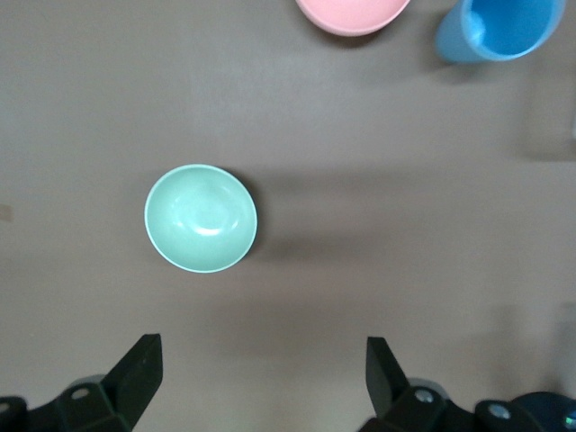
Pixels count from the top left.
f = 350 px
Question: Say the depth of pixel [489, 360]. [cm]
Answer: 52.6 cm

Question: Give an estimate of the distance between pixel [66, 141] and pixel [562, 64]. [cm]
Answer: 62.7 cm

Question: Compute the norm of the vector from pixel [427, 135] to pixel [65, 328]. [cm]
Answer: 59.1 cm

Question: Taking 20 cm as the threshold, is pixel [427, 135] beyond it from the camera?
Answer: yes

